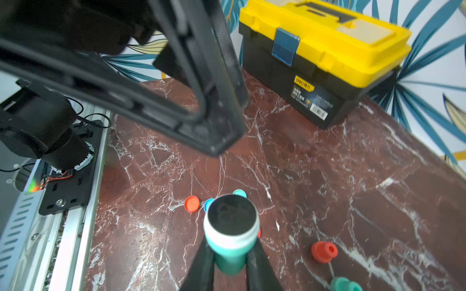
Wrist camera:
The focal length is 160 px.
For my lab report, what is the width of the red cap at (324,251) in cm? 3.7
